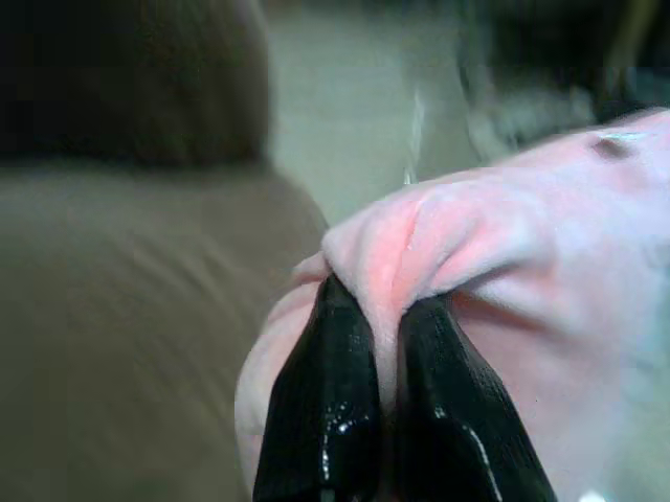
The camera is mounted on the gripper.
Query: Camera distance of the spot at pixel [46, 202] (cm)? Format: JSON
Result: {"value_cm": 38.4}
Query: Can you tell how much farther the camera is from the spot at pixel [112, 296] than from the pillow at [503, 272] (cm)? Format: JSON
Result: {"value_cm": 19.9}
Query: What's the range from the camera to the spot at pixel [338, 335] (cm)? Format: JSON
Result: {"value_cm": 6.9}
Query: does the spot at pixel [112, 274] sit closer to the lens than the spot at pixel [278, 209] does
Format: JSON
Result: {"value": true}
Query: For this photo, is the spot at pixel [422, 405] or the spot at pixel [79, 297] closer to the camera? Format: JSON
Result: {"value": "spot at pixel [422, 405]"}
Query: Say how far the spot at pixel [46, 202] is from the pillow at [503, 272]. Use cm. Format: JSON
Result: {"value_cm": 41.9}
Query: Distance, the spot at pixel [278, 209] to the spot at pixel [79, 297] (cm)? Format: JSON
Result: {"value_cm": 18.0}
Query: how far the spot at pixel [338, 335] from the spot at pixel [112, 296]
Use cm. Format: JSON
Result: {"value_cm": 27.3}
